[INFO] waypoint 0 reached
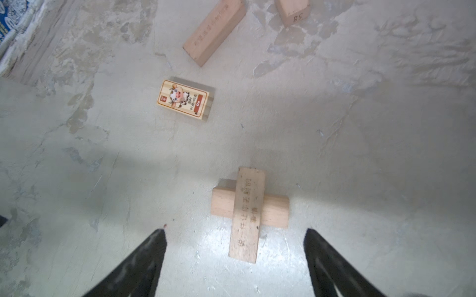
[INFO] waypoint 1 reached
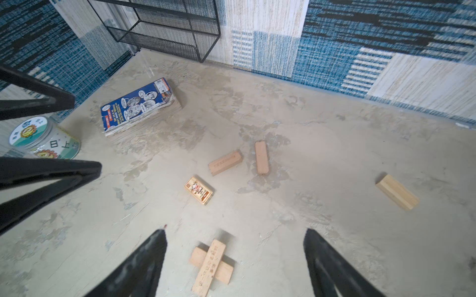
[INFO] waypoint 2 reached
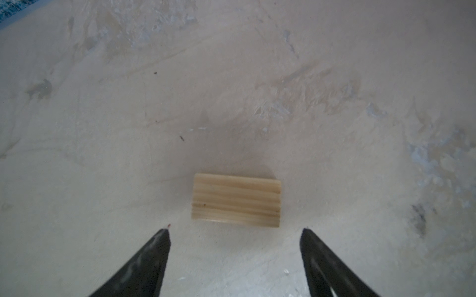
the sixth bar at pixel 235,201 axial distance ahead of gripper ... 2.4 centimeters
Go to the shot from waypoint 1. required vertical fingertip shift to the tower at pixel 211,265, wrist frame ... down by 19.6 centimeters
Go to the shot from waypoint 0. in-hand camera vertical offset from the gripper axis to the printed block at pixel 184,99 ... up by 4.8 centimeters
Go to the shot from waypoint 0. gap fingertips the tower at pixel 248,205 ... 5.4 centimeters
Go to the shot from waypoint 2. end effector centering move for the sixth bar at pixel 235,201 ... right by 0.2 centimeters, then up by 0.5 centimeters
